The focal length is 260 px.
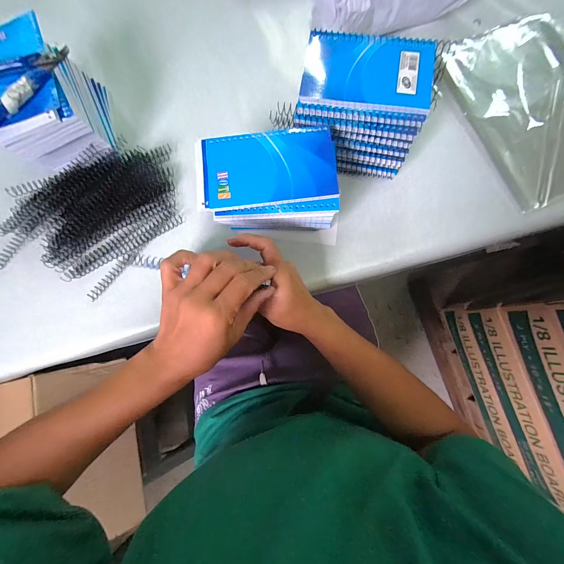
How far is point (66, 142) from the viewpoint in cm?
31.1

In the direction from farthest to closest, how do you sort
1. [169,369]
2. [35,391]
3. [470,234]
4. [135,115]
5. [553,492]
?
[553,492] > [35,391] > [135,115] > [470,234] > [169,369]

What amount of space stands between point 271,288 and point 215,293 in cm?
6.1

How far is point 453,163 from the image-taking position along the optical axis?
0.350 metres

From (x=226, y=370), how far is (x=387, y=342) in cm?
88.1

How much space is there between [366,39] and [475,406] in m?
1.081

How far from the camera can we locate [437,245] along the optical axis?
1.106 ft

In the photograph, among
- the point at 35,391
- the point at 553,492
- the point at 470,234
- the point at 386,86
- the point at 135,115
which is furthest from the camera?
the point at 553,492

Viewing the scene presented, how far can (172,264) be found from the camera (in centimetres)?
22.4

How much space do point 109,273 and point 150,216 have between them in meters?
0.091

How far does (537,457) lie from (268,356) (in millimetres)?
766

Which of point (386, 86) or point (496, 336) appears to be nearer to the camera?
point (386, 86)

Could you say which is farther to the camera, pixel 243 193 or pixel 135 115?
pixel 135 115

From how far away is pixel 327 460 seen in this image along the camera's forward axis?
0.240m

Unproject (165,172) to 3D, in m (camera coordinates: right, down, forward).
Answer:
(-0.161, -0.152, 0.366)

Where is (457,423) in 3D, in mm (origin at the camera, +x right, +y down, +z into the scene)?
(188, 152, 284)

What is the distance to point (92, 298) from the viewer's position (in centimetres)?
34.2

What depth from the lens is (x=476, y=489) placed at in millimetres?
212

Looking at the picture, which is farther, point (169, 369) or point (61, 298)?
point (61, 298)

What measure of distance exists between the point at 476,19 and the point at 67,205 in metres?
0.634

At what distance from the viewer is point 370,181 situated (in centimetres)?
35.5

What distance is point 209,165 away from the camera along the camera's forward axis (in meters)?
0.275

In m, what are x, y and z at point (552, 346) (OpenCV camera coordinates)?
(0.562, 0.134, 0.550)
